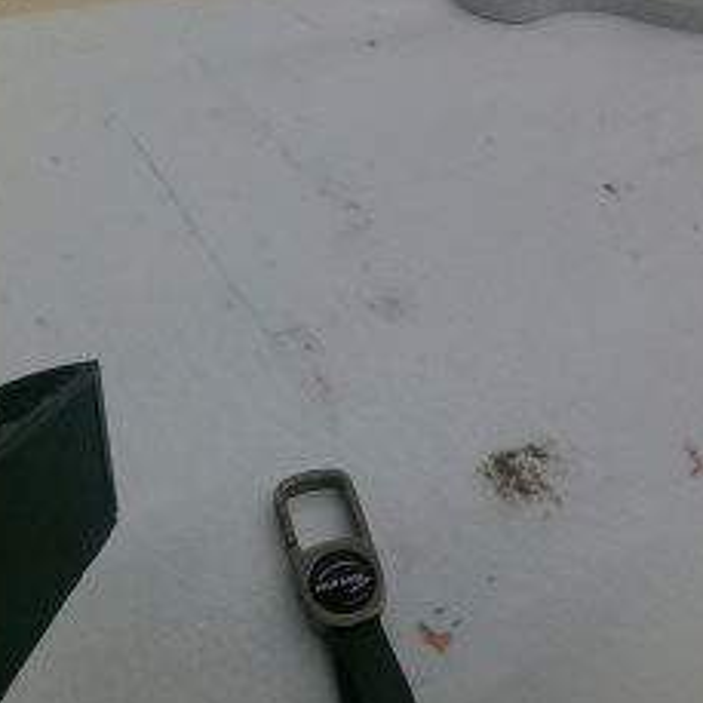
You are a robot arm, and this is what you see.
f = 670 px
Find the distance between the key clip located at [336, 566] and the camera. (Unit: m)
around 0.160m
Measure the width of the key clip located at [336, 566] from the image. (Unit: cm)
around 2.1cm
